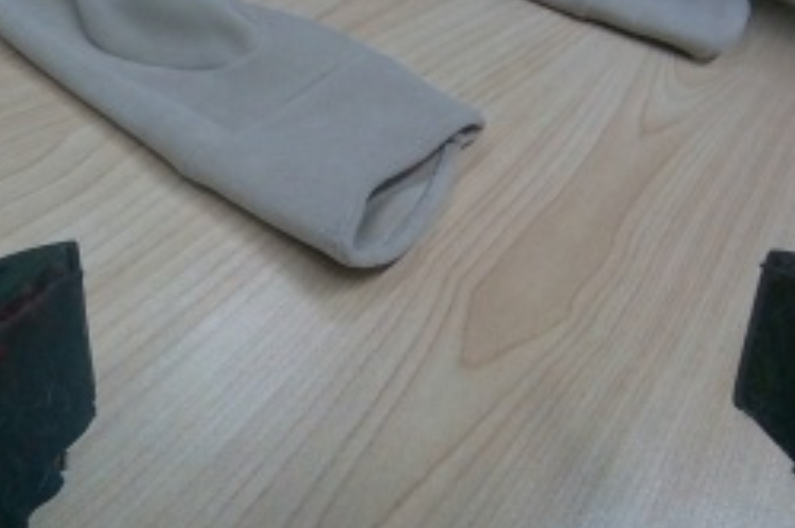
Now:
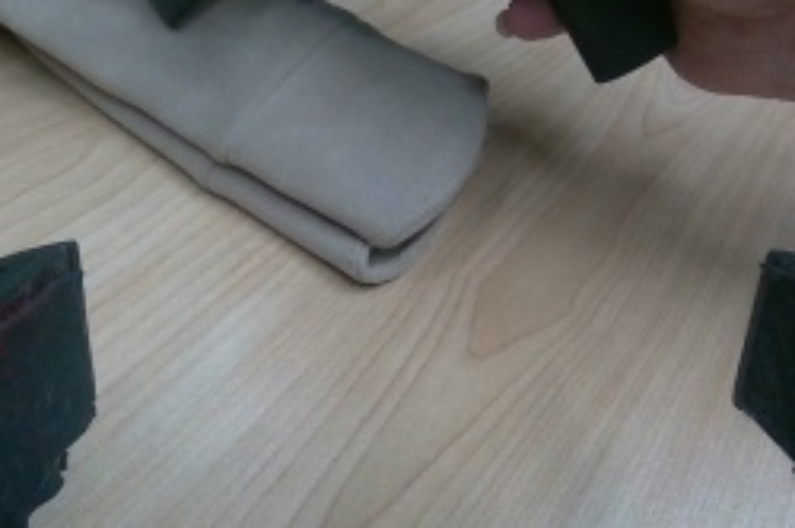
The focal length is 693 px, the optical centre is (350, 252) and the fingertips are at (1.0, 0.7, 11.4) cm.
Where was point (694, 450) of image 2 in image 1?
[698, 467]
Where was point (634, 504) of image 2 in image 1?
[635, 525]
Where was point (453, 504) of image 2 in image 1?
[445, 525]
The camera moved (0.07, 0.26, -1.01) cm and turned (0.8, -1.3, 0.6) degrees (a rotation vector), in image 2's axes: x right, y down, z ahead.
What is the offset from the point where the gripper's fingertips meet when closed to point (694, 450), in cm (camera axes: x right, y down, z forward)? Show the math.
Match in image 1: (698, 467)
Lens distortion: small
With the camera's turn undone = (698, 467) rotated by (-0.8, 1.3, -0.6) degrees = (722, 476)
Parallax in x = 722 - 694 = 28 px
Pixels from centre = 722 - 350 = 372 px
Depth = (focal length * move right - pixels from centre * move ahead) / parallax = (693 * 0.07 - 372 * (-1.01)) / 28 = (48.51 - (-375.72)) / 28 = 424.23 / 28 = 15.2 cm
Right of the camera = (x - centre x) * depth / focal length = (694 - 350) * 15.2 / 693 = 7.5 cm
Down from the camera = (y - centre y) * depth / focal length = (450 - 252) * 15.2 / 693 = 4.3 cm
From the fingertips = (right, down, depth) - fingertips = (7.5, 4.3, 15.2) - (1.0, 0.7, 11.4) = (6.5, 3.6, 3.8) cm
Is that point where the fingertips would close? no
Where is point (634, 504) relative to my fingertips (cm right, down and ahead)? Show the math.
Match in image 1: (635, 525)
Lens distortion: small
With the camera's turn undone = (635, 525) rotated by (-0.8, 1.3, -0.6) degrees = (658, 536)
Parallax in y = 536 - 504 = 32 px
Pixels from centre = 536 - 252 = 284 px
Depth = (focal length * move down - pixels from centre * move ahead) / parallax = (693 * 0.26 - 284 * (-1.01)) / 32 = (180.18 - (-286.84)) / 32 = 467.02 / 32 = 14.6 cm
Right of the camera = (x - centre x) * depth / focal length = (634 - 350) * 14.6 / 693 = 6.0 cm
Down from the camera = (y - centre y) * depth / focal length = (504 - 252) * 14.6 / 693 = 5.3 cm
From the fingertips = (right, down, depth) - fingertips = (6.0, 5.3, 14.6) - (1.0, 0.7, 11.4) = (5.0, 4.6, 3.2) cm
Is that point where the fingertips would close? no
